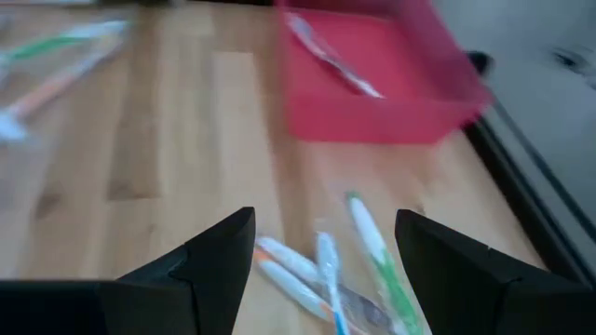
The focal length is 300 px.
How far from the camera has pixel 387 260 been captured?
226 mm

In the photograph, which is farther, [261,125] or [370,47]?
[370,47]

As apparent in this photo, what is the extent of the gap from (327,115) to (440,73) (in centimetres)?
17.9

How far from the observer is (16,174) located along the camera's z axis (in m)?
0.224

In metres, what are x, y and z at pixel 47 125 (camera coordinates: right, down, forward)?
(-0.210, -0.037, 0.251)

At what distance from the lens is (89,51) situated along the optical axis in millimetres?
299

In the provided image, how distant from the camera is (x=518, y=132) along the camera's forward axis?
1.163ft

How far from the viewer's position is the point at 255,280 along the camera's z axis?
21.2cm

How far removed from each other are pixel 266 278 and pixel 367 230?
8.6 cm

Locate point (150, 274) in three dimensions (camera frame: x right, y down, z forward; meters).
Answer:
(-0.029, 0.021, 0.059)

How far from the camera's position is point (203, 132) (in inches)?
10.85

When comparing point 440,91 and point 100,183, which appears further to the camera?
point 440,91

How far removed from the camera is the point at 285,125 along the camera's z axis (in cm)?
29.7

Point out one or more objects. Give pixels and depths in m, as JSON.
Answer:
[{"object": "red tray", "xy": [373, 79], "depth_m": 0.362}]

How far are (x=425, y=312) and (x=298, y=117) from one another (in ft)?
0.643

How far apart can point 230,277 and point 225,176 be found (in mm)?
183

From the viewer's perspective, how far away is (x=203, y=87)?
307 mm

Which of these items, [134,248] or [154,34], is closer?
[134,248]
